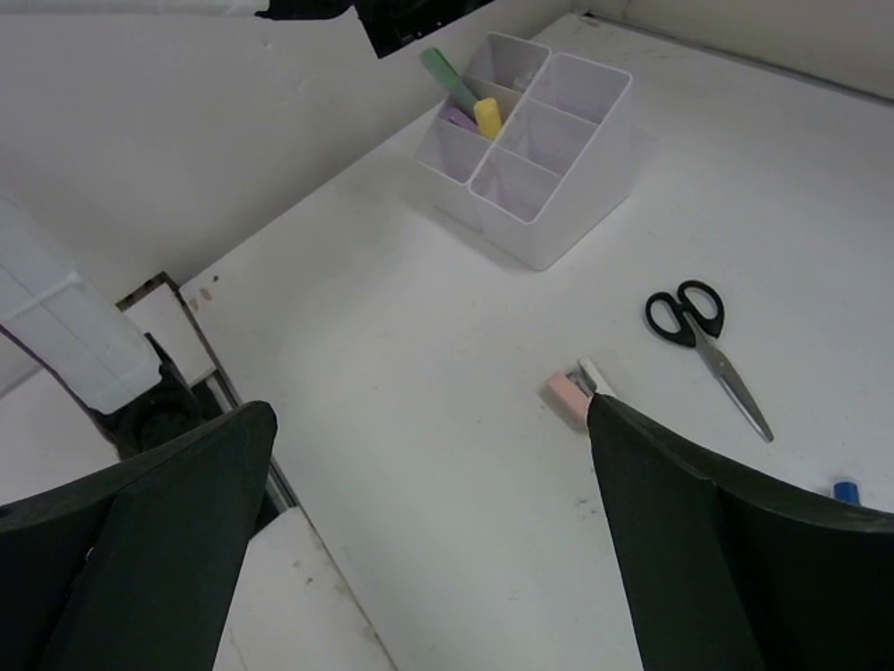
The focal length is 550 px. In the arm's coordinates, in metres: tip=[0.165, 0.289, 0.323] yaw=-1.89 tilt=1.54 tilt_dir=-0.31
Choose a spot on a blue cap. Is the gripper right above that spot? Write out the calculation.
Blue cap: pixel (847, 489)
Going straight down, the gripper lands at: (561, 628)
Gap right in the image ≈ 0.198 m
Gap up in the image ≈ 0.066 m
Image right, in the arm's axes = (cos(yaw), sin(yaw)) = (cos(-1.89), sin(-1.89)) = (-0.314, -0.949)
Image up, in the arm's axes = (-sin(yaw), cos(yaw)) = (0.949, -0.314)
Move = gap right × image right + gap up × image up = 0.198 × (-0.314, -0.949) + 0.066 × (0.949, -0.314) = (0.000, -0.209) m
Target = tip + move = (0.165, 0.289) + (0.000, -0.209) = (0.165, 0.080) m
Length of the move = √(0.000² + (-0.209)²) = 0.209 m
Lined up (within 0.02 m)? 0.209 ≥ 0.02, so no
